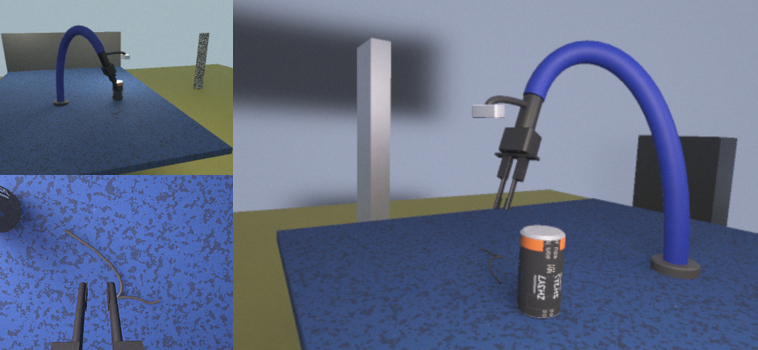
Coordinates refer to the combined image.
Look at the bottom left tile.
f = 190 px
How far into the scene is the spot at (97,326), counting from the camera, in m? approx. 0.299 m
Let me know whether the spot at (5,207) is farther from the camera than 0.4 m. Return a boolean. false
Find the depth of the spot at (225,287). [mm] approx. 309 mm
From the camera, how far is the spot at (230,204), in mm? approx. 293 mm
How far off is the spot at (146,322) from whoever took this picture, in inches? approx. 12.0 in
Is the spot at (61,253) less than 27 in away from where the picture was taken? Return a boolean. true
